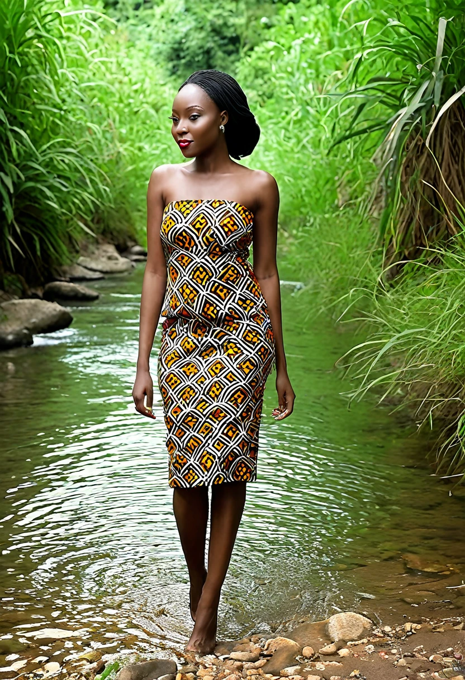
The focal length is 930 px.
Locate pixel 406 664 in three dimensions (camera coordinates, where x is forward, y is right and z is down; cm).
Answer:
(223, 42, 78)

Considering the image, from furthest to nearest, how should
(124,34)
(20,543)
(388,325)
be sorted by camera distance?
(124,34), (388,325), (20,543)

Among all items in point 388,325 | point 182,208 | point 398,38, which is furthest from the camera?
point 398,38

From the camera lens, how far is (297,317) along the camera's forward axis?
26.1 feet

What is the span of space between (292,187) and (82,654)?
22.8 ft

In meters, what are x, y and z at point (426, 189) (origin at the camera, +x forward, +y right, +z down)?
(4.73, 0.99, -0.76)

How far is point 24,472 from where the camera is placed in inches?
159

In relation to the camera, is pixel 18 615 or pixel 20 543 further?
pixel 20 543

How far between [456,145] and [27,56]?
3472 mm

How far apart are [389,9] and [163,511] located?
3.43 meters

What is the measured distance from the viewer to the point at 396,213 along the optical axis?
4637 millimetres

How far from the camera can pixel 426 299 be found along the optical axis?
13.6 ft

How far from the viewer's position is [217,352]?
2.44 metres

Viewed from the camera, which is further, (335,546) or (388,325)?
(388,325)

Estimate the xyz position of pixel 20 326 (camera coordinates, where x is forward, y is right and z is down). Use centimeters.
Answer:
(682, -155, -10)

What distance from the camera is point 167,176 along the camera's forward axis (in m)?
2.53

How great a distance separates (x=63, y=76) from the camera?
8031 mm

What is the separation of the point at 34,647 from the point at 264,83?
2539 centimetres

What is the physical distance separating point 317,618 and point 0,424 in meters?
2.55

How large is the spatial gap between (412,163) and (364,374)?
1.11 m

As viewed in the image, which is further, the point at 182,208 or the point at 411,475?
the point at 411,475

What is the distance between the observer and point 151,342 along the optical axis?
2617mm

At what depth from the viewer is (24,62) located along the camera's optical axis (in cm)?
663
